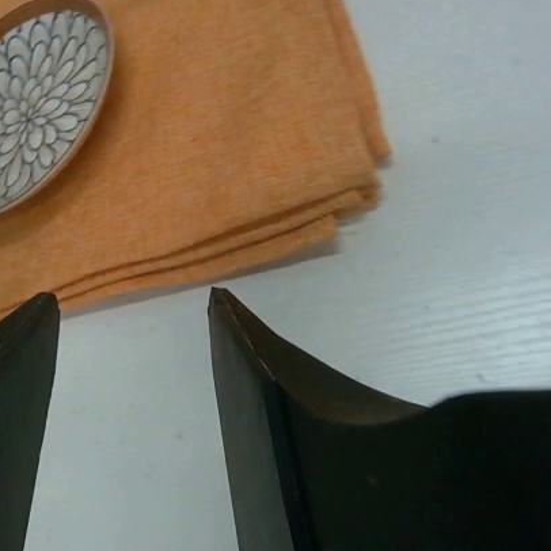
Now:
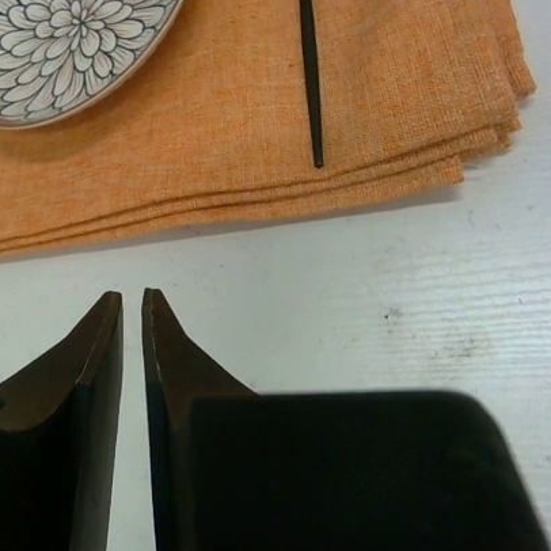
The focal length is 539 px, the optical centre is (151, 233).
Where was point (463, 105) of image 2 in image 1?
[326, 172]
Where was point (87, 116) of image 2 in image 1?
[34, 202]
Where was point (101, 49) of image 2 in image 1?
[44, 142]
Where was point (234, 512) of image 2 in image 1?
on the gripper
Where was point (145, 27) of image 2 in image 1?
[80, 120]
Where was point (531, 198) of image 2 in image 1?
[397, 246]
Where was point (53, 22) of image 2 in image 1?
[5, 120]
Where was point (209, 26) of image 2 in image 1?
[131, 116]
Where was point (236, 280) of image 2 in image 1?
[163, 340]
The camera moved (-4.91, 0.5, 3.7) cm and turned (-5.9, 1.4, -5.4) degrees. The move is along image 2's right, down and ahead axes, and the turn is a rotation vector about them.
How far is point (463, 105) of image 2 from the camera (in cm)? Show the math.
Match in image 1: (326, 172)
Lens distortion: small
With the camera's turn undone = (326, 172) rotated by (5.9, -1.4, 5.4) degrees = (322, 132)
Parallax in x = 322 - 463 = -141 px
Pixels from centre = 322 - 151 = 171 px
Depth = (focal length · move right - pixels from centre · move ahead) / parallax = (539 · (-4.91) - 171 · 3.7) / (-141) = (-2646.49 - 632.7) / (-141) = -3279.19 / (-141) = 23.3 cm
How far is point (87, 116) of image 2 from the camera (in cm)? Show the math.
Match in image 1: (34, 202)
Lens distortion: small
With the camera's turn undone = (34, 202) rotated by (5.9, -1.4, 5.4) degrees = (25, 134)
Parallax in x = 25 - 87 = -62 px
Pixels from centre = 25 - 151 = -126 px
Depth = (focal length · move right - pixels from centre · move ahead) / parallax = (539 · (-4.91) - (-126) · 3.7) / (-62) = (-2646.49 - (-466.2)) / (-62) = -2180.29 / (-62) = 35.2 cm
